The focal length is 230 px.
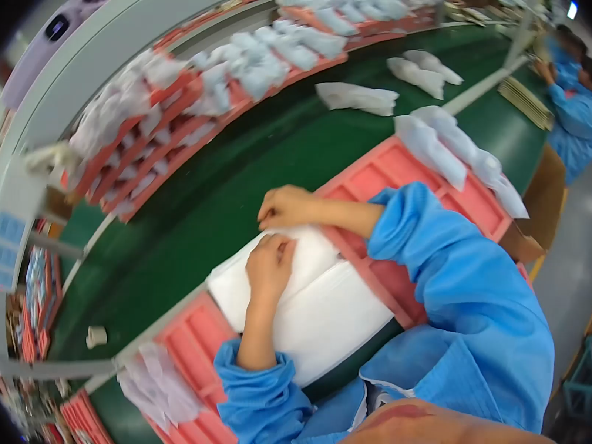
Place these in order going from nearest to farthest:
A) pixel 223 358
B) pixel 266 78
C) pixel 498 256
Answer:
1. pixel 498 256
2. pixel 223 358
3. pixel 266 78

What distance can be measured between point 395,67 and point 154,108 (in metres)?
0.68

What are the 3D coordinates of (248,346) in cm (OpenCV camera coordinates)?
(-7.9, 20.1, 32.3)

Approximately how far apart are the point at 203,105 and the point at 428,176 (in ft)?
1.89

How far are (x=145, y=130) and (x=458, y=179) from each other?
71.0cm

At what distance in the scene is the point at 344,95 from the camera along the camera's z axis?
0.49m

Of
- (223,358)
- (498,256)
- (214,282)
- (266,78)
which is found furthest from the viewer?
(266,78)

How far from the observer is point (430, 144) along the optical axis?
388 mm

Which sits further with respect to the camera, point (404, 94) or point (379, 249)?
point (404, 94)

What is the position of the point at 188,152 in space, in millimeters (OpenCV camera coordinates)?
(-310, -200, 581)

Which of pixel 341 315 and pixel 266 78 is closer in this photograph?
pixel 341 315

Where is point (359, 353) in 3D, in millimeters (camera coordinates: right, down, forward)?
(106, 223, 329)

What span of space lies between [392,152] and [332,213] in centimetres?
21.2

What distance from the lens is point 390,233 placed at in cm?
31.9

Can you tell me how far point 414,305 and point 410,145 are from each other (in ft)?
1.05

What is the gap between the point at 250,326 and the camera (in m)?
0.34

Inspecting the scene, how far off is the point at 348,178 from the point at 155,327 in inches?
21.40

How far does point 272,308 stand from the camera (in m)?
0.34

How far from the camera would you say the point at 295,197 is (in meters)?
0.39

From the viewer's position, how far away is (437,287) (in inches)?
9.03

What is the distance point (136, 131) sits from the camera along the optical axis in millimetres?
422

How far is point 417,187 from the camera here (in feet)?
1.07
